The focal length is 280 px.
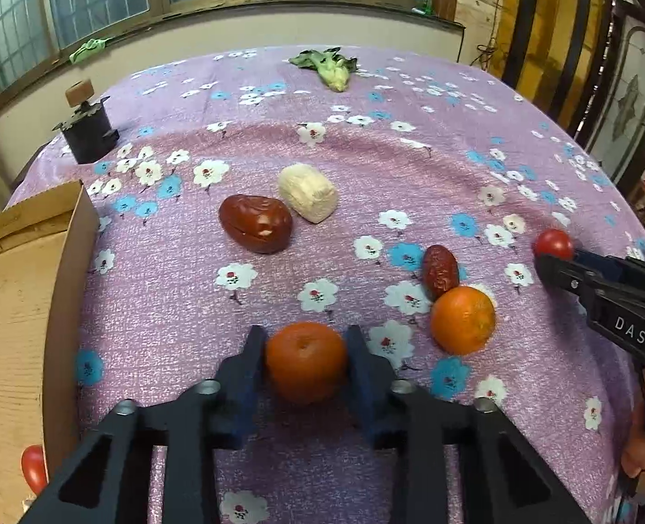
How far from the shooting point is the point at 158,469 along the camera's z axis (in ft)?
0.274

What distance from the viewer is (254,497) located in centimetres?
8.2

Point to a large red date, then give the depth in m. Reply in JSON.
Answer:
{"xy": [255, 223], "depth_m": 0.140}

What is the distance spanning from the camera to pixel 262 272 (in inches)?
5.81

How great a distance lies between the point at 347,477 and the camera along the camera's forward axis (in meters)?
0.090

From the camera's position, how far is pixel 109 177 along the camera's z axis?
0.621ft

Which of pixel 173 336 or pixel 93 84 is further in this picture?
pixel 93 84

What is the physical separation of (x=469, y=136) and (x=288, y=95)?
21.7 cm

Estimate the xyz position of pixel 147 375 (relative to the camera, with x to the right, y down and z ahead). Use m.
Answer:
(-0.083, 0.055, 0.109)

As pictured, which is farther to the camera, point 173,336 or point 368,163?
point 368,163

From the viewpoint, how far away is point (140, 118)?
273mm

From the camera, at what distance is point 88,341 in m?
0.113

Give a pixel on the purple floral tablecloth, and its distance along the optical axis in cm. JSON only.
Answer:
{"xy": [364, 153], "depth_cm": 20.7}

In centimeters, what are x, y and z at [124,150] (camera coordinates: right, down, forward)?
(-20.0, -11.5, 22.0)

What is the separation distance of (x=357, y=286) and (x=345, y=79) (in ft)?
0.971

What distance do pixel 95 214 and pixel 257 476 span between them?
19.7cm

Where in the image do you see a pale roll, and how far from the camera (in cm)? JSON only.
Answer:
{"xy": [308, 192], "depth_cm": 15.5}

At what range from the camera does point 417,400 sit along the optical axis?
0.237ft

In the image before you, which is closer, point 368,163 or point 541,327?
point 541,327

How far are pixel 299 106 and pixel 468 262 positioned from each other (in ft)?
0.764

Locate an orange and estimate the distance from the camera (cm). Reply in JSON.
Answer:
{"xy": [306, 361], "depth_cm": 9.6}
